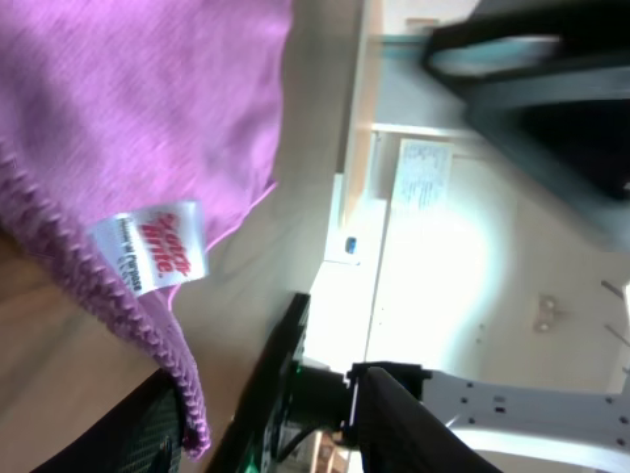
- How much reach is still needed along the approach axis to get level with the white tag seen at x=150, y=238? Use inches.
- 2.7 in.
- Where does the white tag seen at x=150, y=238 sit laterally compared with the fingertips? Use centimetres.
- Looks like 4.3 cm to the left.
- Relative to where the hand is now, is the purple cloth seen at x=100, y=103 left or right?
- Left, that's it.
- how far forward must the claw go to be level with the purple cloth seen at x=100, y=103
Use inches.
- 2.6 in or so.
